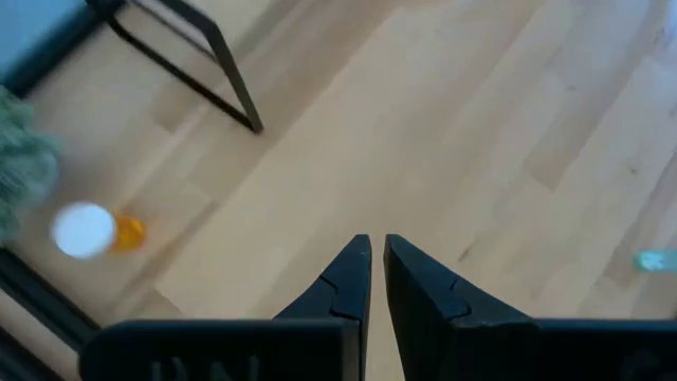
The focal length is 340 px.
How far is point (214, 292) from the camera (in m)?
0.35
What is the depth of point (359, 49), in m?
0.40
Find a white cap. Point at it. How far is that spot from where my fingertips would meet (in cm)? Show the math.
Where the fingertips would meet: pixel (373, 253), depth ~ 11.0 cm
White cap: pixel (83, 227), depth ~ 28.8 cm
Forward = object depth - fingertip depth = 28.8 - 11.0 = 17.8 cm
Right of the fingertips ~ -22.9 cm
Down from the fingertips ~ 0.9 cm
Straight-line distance = sqrt(forward**2 + right**2 + down**2) = sqrt(17.8**2 + (-22.9)**2 + 0.9**2) = 29.0 cm
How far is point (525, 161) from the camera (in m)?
0.39
